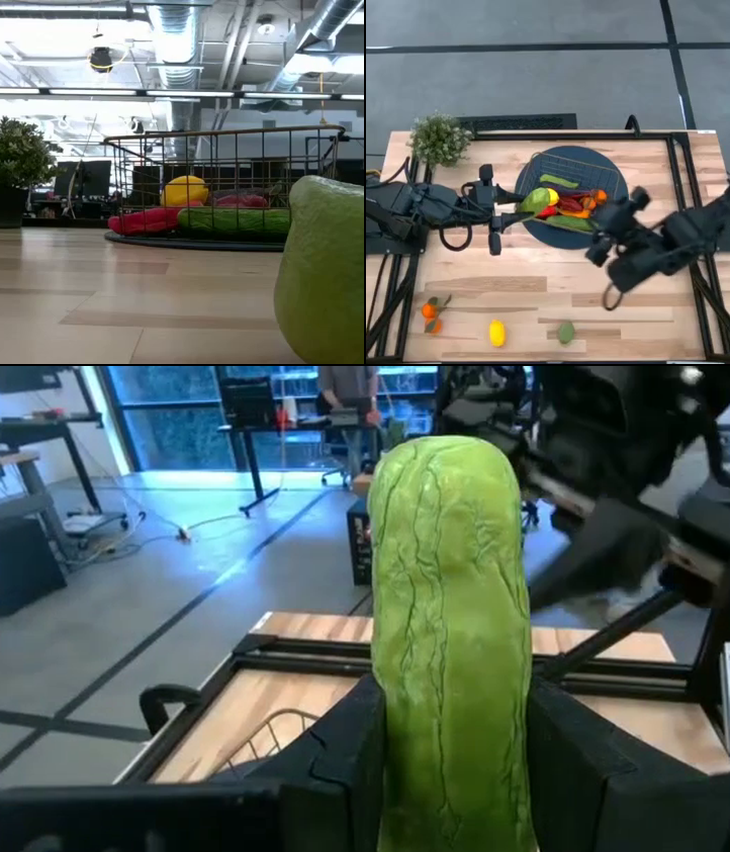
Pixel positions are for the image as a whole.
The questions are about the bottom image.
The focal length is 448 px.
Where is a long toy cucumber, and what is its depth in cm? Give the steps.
Pixel: (454, 628)
Edge pixels: (370, 652), (530, 647)
Apparent span = √((530 − 370)² + (652 − 647)²) = 160 px
Real span ≈ 3.4 cm
Distance = focal length × real span / apparent span = 448 × 3.4 / 160 = 9.5 cm
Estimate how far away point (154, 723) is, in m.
0.689
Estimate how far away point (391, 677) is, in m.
0.095
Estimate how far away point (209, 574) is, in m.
3.266
